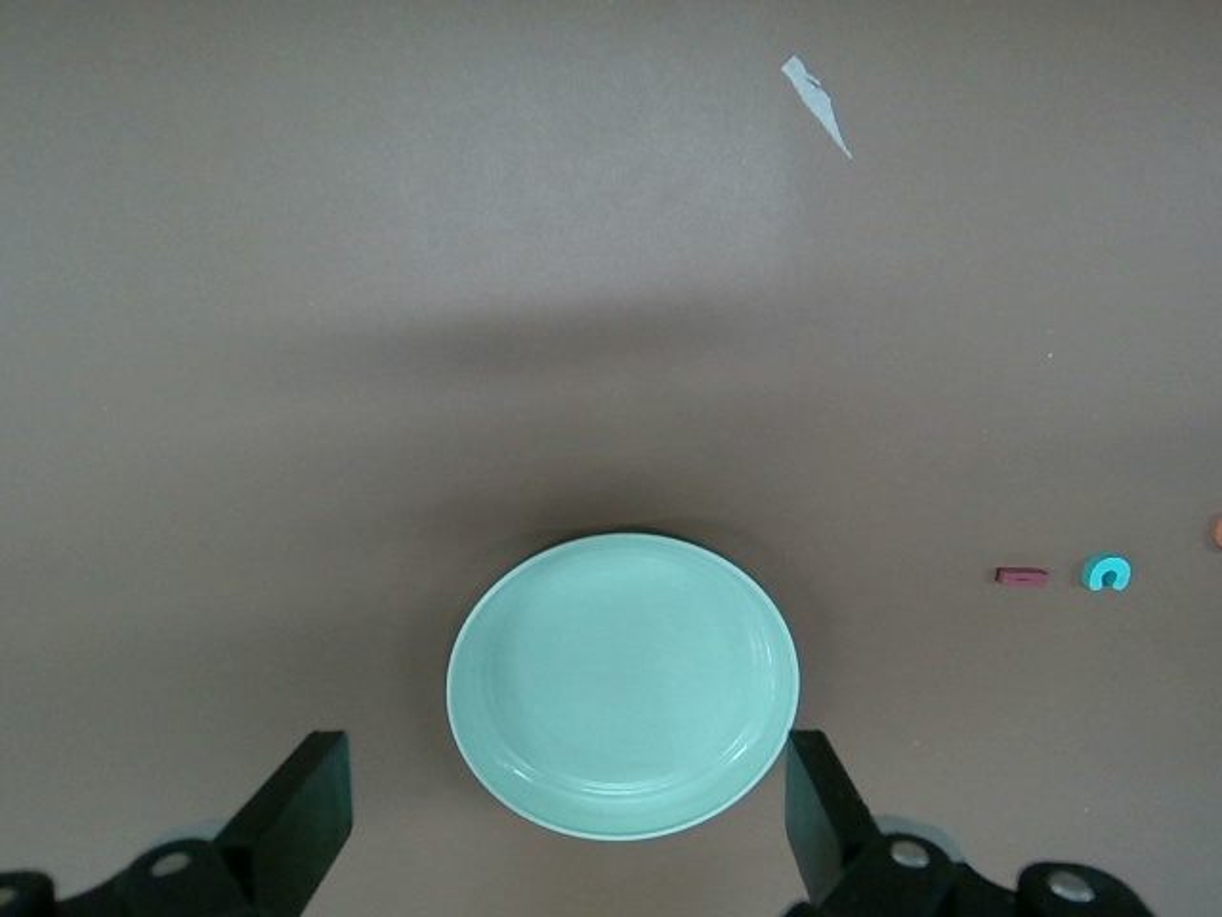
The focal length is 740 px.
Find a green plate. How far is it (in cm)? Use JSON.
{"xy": [621, 686], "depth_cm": 43.4}
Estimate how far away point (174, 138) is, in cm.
34.6
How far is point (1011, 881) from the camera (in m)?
0.496
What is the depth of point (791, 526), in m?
0.416
